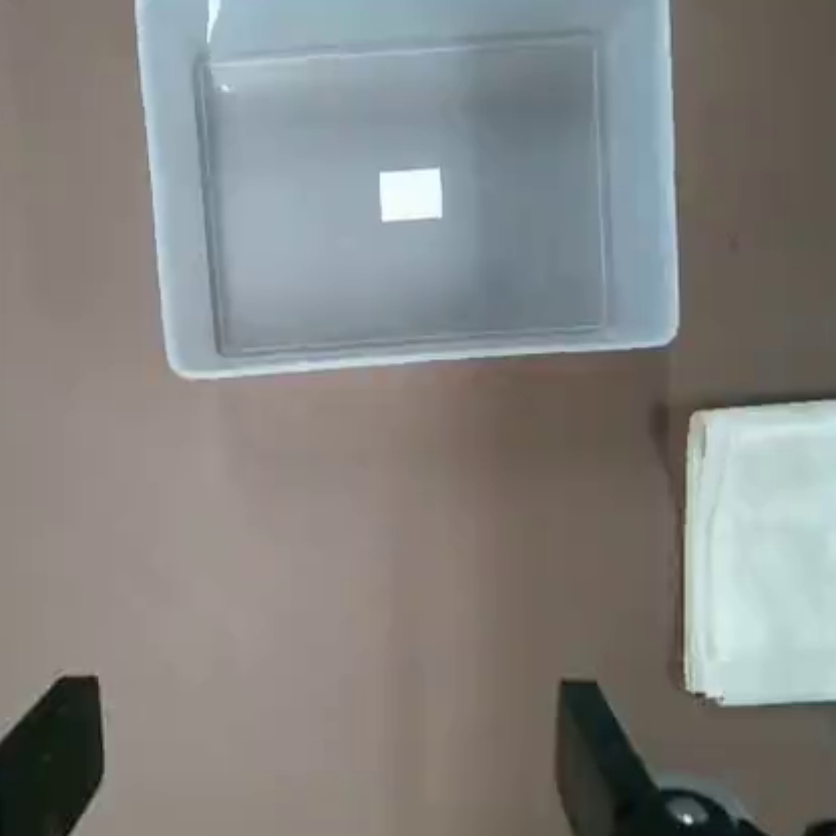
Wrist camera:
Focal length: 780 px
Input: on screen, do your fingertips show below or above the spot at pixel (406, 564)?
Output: below
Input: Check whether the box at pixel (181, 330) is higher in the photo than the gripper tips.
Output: yes
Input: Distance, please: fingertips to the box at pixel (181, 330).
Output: 400 millimetres
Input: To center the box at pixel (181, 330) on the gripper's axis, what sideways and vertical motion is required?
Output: left 126 millimetres; up 76 millimetres
